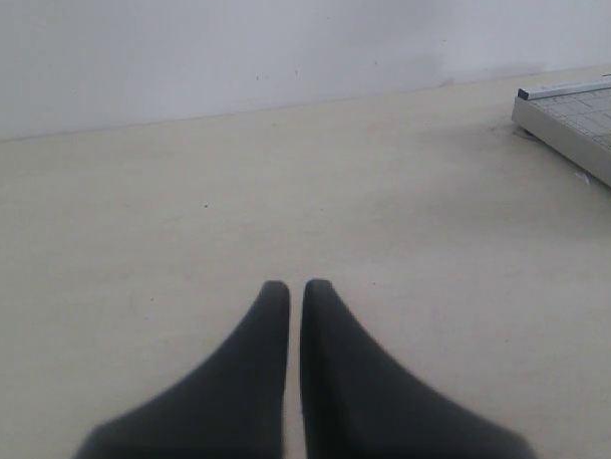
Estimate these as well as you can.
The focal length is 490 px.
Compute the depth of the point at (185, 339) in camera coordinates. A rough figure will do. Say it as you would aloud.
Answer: three hundred forty-three millimetres
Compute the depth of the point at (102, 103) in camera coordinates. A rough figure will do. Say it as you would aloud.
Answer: six hundred nine millimetres
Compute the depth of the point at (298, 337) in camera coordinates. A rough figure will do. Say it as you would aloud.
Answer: one hundred fifteen millimetres
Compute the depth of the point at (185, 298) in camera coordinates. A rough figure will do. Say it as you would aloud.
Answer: three hundred seventy-five millimetres
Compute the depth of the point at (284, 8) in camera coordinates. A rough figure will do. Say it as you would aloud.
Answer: five hundred ninety millimetres
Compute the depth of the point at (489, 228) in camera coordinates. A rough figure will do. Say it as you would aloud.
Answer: four hundred thirty-three millimetres
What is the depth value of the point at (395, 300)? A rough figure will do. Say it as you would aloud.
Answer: three hundred sixty-six millimetres
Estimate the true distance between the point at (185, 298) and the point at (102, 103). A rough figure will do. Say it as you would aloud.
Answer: three hundred fifty-two millimetres
